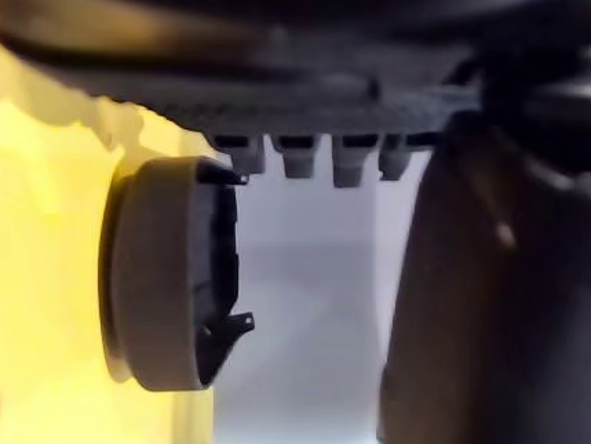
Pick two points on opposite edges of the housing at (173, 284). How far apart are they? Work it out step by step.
True size ≈ 12.3 cm
Endpoints: (163, 157), (183, 390)
Apparent size = √((183 - 163)² + (390 - 157)²) = 234 px
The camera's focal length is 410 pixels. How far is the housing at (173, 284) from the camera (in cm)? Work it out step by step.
Distance from the camera = focal length · true size / apparent size = 410 · 12.3 / 234 = 21.6 cm
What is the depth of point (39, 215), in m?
0.155
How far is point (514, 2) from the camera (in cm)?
4.6
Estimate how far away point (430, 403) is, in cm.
6.3
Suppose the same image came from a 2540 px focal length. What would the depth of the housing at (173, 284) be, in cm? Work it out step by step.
Distance from the camera = focal length · true size / apparent size = 2540 · 12.3 / 234 = 133.5 cm
